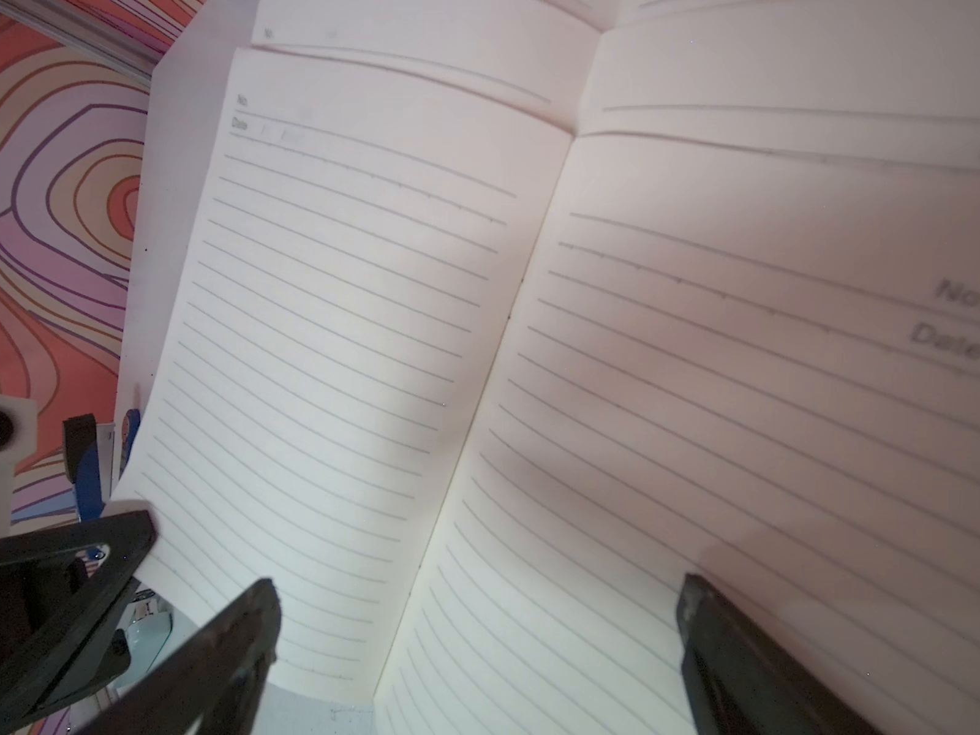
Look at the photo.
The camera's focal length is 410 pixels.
Input: In gripper terms, how much left/right and up/down until the tool tip points at the lined page near (376, 195)? Use a full sentence.
Output: Depth aside, aligning with the lined page near (376, 195) needs a move of 1.5 inches to the left and 2.9 inches up.
Input: What's the remaining forward stroke to the lined page near (376, 195)? Use a full sentence.
Output: For the fingertips to be even with the lined page near (376, 195), the arm must advance 3.3 inches.
Input: to reach the notebook near (633, 299) do the jaws go right? Yes or no?
Output: yes
